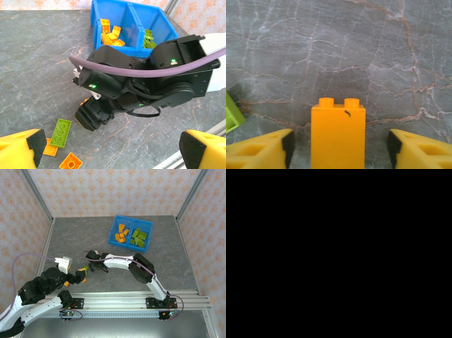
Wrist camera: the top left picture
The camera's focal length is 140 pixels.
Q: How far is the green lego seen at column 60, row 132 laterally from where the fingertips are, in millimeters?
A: 119 millimeters left
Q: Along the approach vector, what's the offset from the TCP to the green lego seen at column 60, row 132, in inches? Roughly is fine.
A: 7 inches
